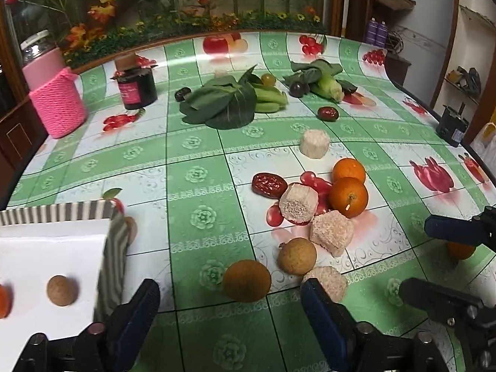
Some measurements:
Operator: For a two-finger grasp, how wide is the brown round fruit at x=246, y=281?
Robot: roughly 2.7 cm
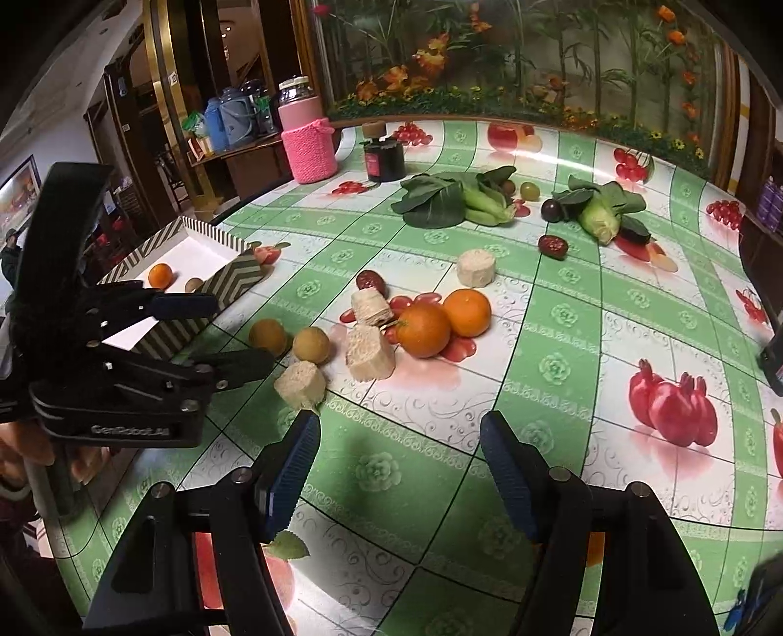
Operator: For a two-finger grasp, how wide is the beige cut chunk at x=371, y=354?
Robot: roughly 2.7 cm
